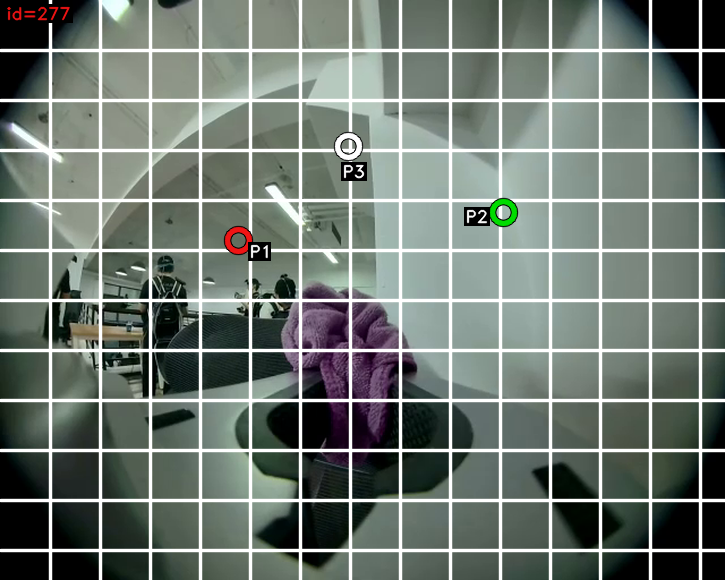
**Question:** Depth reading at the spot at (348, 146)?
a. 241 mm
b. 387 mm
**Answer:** b.

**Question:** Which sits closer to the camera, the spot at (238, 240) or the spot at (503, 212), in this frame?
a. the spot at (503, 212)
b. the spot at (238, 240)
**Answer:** a.

